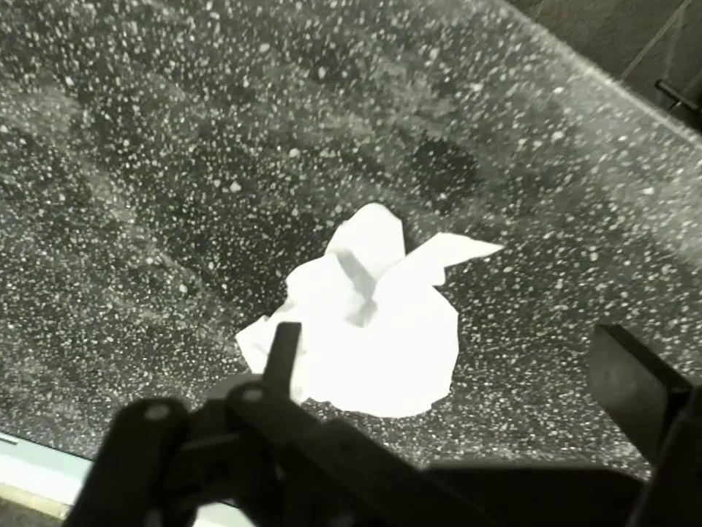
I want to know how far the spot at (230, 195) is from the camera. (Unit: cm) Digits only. 27.7
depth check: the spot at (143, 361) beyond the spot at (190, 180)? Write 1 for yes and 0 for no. 1
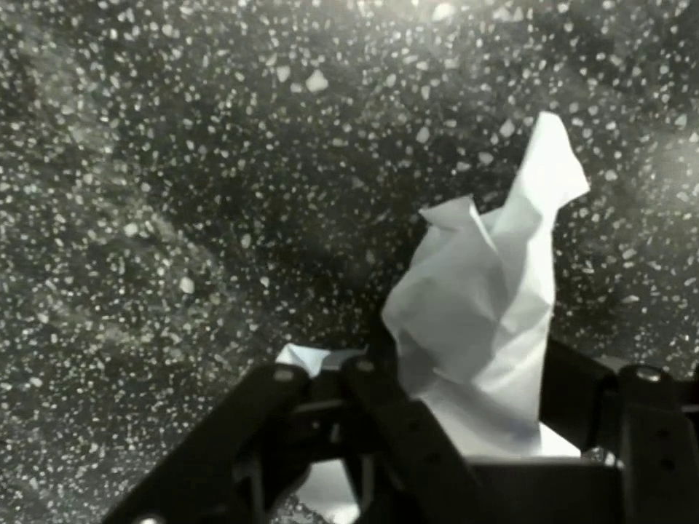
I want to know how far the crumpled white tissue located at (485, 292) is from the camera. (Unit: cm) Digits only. 13.5
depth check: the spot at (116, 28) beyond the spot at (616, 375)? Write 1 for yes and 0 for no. 1
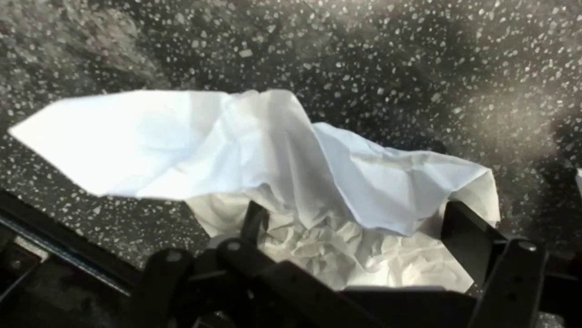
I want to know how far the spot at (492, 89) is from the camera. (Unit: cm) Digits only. 14.8
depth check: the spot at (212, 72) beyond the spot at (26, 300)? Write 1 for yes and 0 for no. 0
